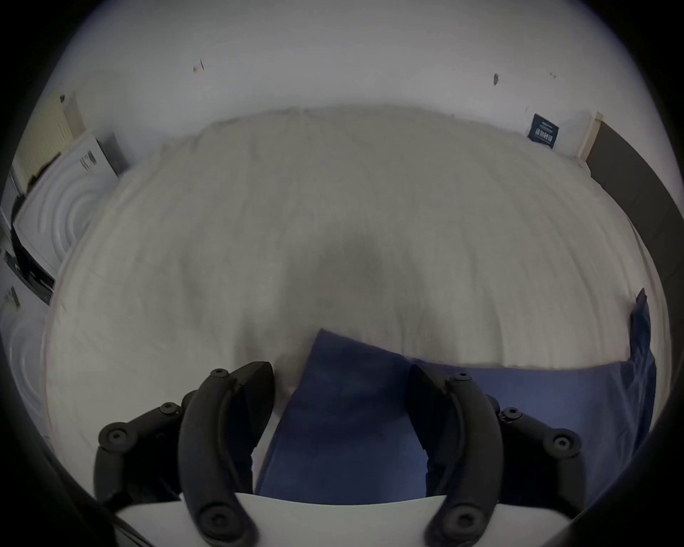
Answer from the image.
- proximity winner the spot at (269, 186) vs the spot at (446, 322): The spot at (446, 322).
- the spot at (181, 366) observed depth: 0.101 m.
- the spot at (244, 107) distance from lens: 0.476 m.
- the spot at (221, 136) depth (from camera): 0.352 m.
